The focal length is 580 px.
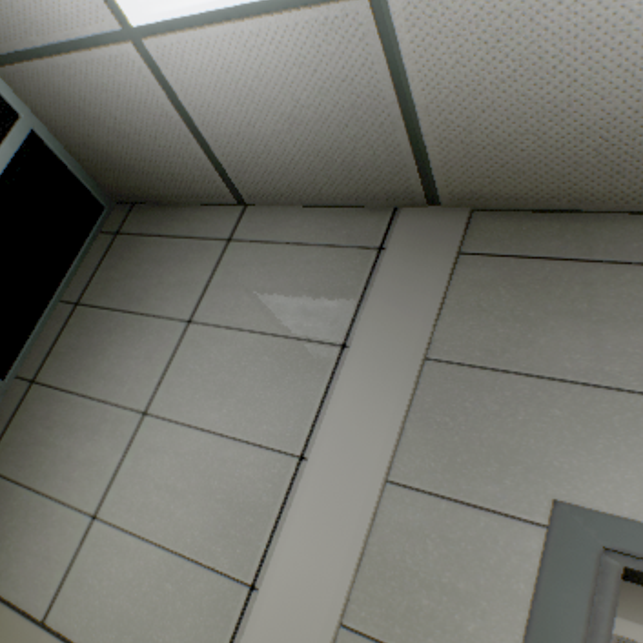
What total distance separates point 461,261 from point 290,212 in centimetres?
91

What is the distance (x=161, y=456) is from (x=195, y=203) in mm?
1432

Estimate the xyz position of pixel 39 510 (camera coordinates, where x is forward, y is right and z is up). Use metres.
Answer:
(2.45, -1.27, -0.85)

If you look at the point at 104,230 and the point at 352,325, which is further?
the point at 104,230

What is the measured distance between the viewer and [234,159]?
2712 mm

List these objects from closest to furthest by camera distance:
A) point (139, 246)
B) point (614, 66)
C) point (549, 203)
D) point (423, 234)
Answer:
1. point (614, 66)
2. point (549, 203)
3. point (423, 234)
4. point (139, 246)

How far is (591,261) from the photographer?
2226 mm

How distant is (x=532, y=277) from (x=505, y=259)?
13cm

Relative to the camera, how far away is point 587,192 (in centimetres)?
223

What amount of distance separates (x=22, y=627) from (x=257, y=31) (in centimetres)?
239

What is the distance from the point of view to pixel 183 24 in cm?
215

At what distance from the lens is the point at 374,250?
2.58m

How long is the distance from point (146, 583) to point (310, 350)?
3.64 feet

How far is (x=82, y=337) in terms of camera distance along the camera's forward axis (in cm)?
294

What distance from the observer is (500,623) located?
1.70 m

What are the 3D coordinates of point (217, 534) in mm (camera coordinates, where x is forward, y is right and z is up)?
(2113, -395, -801)

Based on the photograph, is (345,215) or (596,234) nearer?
(596,234)

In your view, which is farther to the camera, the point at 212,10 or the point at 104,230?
the point at 104,230

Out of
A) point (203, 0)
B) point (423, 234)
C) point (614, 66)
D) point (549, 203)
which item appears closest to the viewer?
point (614, 66)

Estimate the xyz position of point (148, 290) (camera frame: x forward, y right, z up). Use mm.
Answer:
(2958, -908, 157)

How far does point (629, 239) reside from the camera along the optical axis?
2.22m

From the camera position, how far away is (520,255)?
2.33m

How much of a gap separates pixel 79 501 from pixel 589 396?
203 cm
